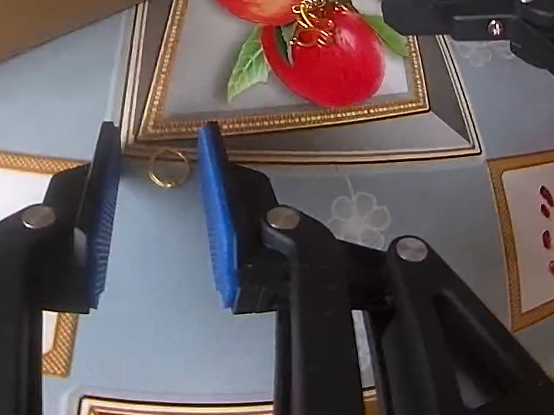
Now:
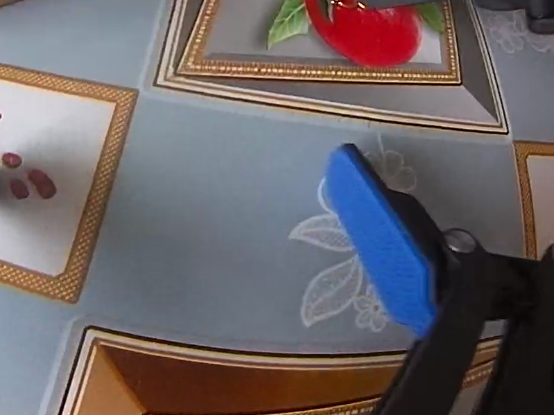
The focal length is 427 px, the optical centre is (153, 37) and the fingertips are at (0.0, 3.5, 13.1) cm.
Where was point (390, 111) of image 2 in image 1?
[357, 151]
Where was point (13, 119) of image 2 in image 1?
out of view
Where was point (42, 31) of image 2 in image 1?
out of view
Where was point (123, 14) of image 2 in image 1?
[77, 80]
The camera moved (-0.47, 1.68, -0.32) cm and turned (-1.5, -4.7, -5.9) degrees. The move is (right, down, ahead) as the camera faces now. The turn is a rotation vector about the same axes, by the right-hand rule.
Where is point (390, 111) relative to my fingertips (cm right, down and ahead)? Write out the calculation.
Match in image 1: (357, 151)
Lens distortion: too large to triangulate
Depth by eye: about 12.2 cm
Right of the camera: about 7.7 cm
Down from the camera: about 2.4 cm
Offset = (right, down, depth) - fingertips = (7.7, 2.4, 12.2) - (0.0, 3.5, 13.1) = (7.7, -1.1, -0.9) cm
Would the fingertips close on that exact spot? no
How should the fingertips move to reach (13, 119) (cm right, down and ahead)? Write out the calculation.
Match in image 1: out of view, so can't triangulate
Depth by eye: about 12.3 cm
Right of the camera: about -4.3 cm
Down from the camera: about 2.5 cm
Offset = (right, down, depth) - fingertips = (-4.3, 2.5, 12.3) - (0.0, 3.5, 13.1) = (-4.3, -1.0, -0.8) cm
Would the fingertips close on that exact spot? maybe
